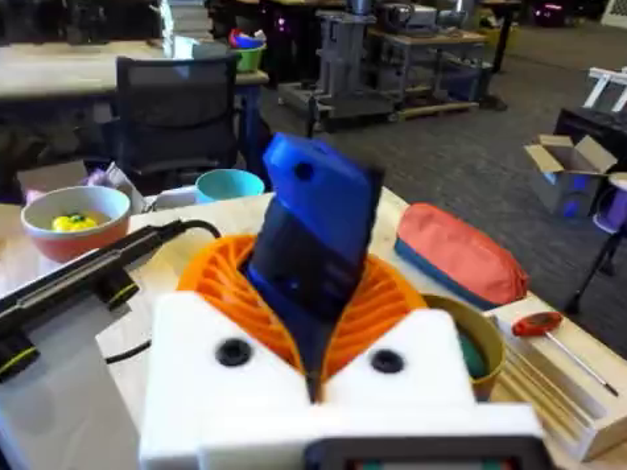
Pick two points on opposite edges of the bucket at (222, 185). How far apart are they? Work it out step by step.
Physical size ≈ 14.6 cm
Edges: (196, 188), (258, 178)
Size in pixels = √((258 - 196)² + (188 - 178)²) = 63 px
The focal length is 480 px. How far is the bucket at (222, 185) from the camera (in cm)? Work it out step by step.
Distance = focal length × physical size / size in pixels = 480 × 14.6 / 63 = 111.2 cm
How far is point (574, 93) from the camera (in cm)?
579.1
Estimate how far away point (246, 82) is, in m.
2.138
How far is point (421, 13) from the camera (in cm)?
404.0
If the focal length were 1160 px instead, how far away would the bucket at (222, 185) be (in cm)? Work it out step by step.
Distance = focal length × physical size / size in pixels = 1160 × 14.6 / 63 = 268.8 cm
